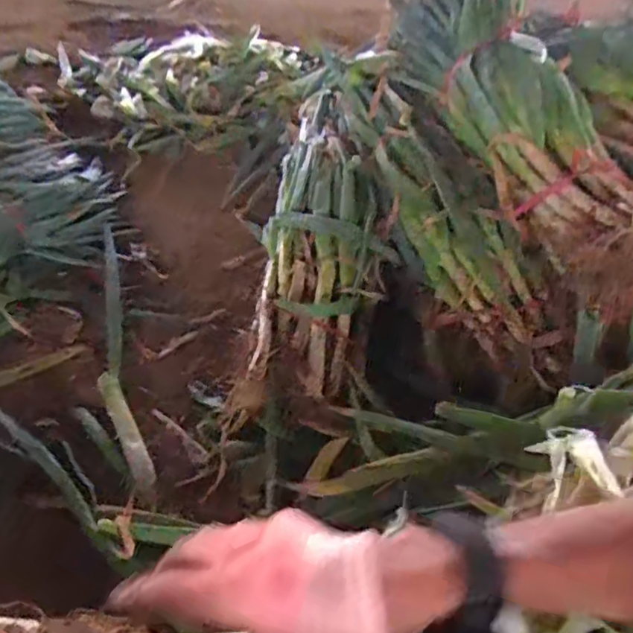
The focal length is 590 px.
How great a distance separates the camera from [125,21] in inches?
87.91

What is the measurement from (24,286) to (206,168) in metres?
0.552

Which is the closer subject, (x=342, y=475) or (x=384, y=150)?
(x=342, y=475)

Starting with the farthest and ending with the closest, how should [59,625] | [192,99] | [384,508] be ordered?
[192,99]
[384,508]
[59,625]

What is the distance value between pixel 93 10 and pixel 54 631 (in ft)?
7.539

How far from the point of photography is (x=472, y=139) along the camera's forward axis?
3.505ft

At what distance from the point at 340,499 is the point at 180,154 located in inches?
40.02

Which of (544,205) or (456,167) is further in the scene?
(456,167)

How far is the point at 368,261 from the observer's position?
99.8cm

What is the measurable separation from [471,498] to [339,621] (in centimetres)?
43.0

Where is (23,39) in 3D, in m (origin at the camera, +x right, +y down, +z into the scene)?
(-0.957, -0.903, 1.912)

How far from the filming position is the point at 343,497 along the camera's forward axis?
741 mm

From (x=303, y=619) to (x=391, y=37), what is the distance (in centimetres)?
120.0

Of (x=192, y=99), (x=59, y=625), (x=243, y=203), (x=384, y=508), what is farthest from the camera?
(x=192, y=99)

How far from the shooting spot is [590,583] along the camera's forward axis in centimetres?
32.5

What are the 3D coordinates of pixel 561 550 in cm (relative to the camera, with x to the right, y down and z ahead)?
(13.5, 12.9, 32.3)

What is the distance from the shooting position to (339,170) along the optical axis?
1.104m

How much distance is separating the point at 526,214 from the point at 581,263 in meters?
0.127

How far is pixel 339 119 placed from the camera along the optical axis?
1196 mm

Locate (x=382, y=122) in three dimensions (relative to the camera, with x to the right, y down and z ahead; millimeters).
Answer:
(126, -371, 1121)

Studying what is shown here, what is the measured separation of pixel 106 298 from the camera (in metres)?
1.070

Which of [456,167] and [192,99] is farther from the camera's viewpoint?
[192,99]

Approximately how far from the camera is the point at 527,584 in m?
0.321
